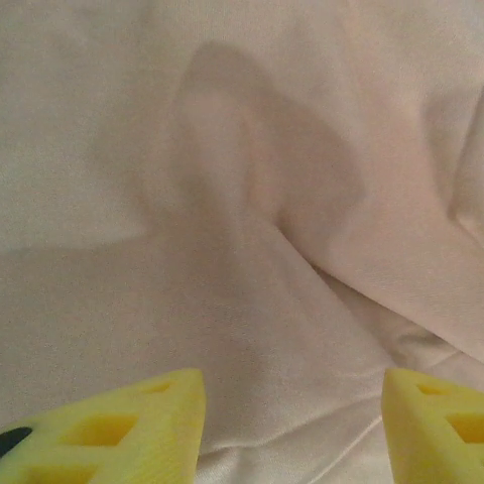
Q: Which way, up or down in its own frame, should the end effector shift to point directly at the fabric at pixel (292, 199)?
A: For pointing at the fabric at pixel (292, 199), the required vertical shift in the gripper's own frame is up.
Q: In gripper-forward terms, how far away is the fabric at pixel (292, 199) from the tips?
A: For the fingertips to be even with the fabric at pixel (292, 199), the arm must advance 6.6 centimeters.
